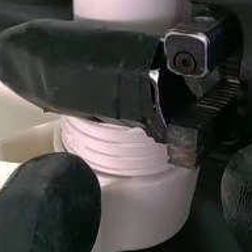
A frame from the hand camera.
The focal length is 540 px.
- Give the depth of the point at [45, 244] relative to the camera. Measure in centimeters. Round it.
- 7cm.
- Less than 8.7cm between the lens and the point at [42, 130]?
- No.
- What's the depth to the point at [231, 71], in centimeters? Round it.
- 14cm.
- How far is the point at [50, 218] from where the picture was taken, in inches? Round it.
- 3in.
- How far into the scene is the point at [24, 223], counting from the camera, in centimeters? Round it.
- 7cm.
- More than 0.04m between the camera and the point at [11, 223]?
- Yes.
